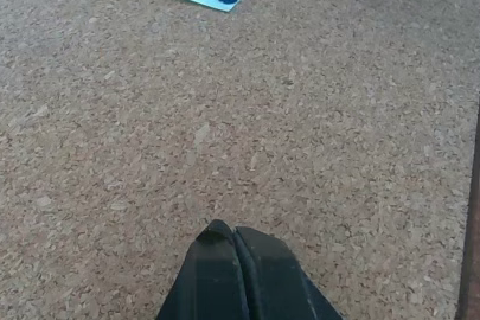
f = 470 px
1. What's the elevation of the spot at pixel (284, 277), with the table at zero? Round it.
2 centimetres.
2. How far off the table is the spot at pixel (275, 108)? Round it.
0 centimetres.
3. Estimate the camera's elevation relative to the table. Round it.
9 centimetres.
